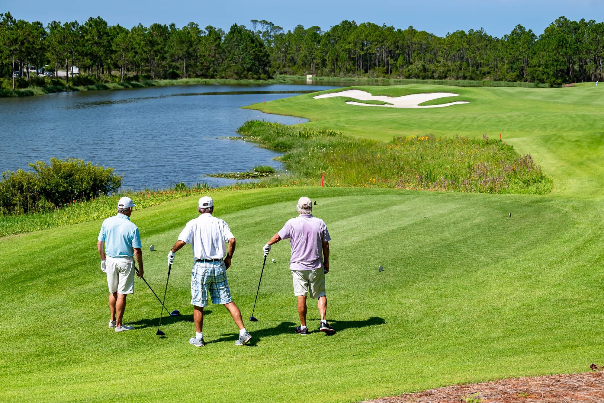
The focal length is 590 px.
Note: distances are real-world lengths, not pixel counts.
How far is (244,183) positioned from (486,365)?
24919 millimetres

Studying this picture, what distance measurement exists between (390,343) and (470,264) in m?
4.52

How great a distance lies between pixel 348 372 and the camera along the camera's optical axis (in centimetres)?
755

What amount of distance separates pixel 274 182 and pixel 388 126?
2433 cm

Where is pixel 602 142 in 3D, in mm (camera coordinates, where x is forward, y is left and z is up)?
(31688, -16139, 3181)

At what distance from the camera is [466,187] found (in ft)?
86.3

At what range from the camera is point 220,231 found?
28.9ft

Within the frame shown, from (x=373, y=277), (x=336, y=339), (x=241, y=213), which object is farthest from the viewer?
(x=241, y=213)

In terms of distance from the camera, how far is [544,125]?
4562 centimetres

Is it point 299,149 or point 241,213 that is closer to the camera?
point 241,213

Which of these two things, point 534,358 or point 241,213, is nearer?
point 534,358

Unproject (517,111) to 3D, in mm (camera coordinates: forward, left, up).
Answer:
(56938, -20776, 8660)

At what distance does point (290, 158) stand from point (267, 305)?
102ft

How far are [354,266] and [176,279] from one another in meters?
3.72

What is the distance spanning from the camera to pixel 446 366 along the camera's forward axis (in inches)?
300

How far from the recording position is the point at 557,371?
694 cm

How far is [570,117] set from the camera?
155 feet

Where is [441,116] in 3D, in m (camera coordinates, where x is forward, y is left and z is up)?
(54.12, -12.79, 7.79)

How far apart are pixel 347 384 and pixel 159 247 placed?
8340 mm

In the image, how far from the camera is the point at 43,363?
840cm

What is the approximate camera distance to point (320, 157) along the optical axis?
38.6 metres

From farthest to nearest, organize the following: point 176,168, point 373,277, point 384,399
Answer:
point 176,168, point 373,277, point 384,399

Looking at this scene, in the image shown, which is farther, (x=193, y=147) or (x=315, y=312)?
(x=193, y=147)
